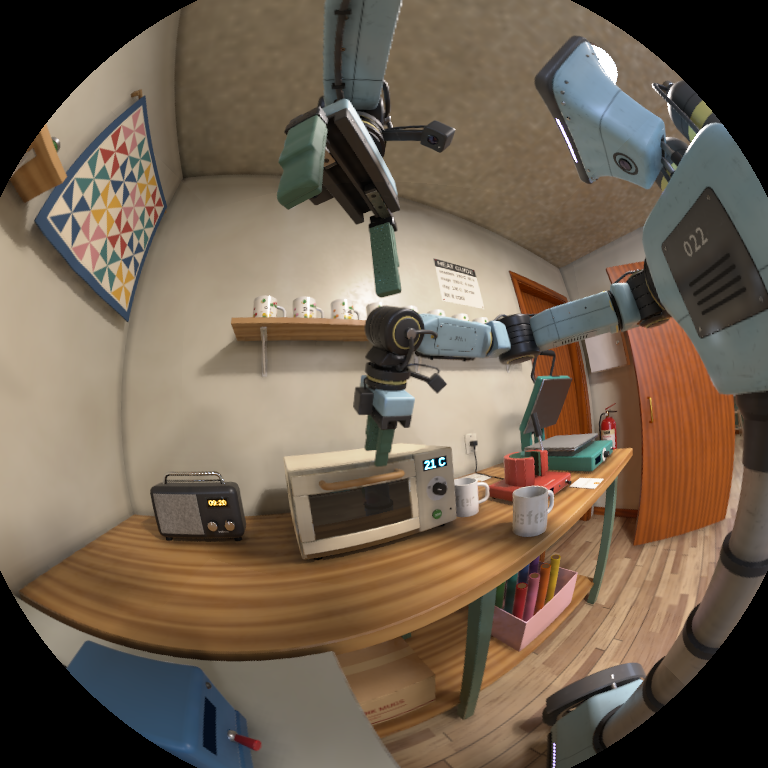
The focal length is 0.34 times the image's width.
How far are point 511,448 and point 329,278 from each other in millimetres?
1218

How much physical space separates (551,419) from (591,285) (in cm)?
168.0

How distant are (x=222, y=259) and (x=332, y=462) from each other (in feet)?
2.899

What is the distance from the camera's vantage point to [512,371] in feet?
4.358

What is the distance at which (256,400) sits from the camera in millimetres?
788

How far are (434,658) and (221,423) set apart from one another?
4.058ft

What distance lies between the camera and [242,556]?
0.429m

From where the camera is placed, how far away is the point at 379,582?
360 mm

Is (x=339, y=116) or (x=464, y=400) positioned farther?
(x=464, y=400)

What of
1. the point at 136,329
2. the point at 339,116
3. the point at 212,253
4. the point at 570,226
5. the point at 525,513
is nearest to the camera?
the point at 339,116

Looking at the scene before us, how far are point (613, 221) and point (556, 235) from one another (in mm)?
557

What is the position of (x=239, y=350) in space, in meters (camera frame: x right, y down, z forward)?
(-0.498, -0.116, 0.787)

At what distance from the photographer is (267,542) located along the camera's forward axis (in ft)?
1.702

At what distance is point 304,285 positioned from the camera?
921 millimetres

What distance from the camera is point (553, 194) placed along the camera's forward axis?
1081mm

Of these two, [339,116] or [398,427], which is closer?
[339,116]

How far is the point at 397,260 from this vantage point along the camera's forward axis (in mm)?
205

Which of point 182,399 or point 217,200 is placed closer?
point 182,399

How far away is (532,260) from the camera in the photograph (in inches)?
68.59

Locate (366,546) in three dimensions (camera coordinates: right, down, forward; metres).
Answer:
(-0.038, 0.355, 0.485)

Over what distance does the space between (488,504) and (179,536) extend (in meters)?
0.873

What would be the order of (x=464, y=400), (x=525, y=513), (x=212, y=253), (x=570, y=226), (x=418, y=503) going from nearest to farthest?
(x=525, y=513), (x=418, y=503), (x=212, y=253), (x=464, y=400), (x=570, y=226)

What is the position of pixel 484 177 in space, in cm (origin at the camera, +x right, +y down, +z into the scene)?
(57.1, -117.3, 105.2)
